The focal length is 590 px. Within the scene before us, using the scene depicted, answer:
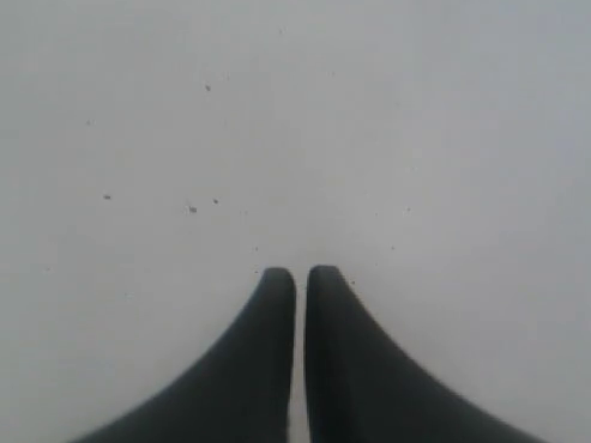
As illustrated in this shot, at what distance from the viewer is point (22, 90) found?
0.631 meters

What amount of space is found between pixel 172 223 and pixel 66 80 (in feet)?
0.626

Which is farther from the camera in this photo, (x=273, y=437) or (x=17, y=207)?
(x=17, y=207)

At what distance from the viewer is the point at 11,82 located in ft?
2.065

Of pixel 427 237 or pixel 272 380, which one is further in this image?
pixel 427 237

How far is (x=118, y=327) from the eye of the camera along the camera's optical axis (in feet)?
2.171

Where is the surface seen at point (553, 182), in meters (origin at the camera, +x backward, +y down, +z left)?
(-0.699, -0.047, -0.306)

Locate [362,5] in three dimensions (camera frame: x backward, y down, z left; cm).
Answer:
(-67.8, -25.4, -7.9)

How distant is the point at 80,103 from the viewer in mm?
639

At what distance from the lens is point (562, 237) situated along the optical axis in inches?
27.87

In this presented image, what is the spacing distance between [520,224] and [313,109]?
0.282m

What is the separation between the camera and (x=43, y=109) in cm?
63.5

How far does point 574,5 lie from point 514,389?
463mm

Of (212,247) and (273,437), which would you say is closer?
(273,437)

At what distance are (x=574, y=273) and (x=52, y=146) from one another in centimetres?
61.8

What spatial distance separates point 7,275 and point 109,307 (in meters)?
0.109

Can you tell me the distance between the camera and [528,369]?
72.3cm

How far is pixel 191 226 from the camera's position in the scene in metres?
0.663

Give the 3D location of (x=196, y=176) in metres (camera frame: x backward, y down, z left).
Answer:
(-0.659, -0.050, 0.111)

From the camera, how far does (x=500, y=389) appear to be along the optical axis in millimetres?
725

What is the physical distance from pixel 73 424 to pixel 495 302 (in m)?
0.496
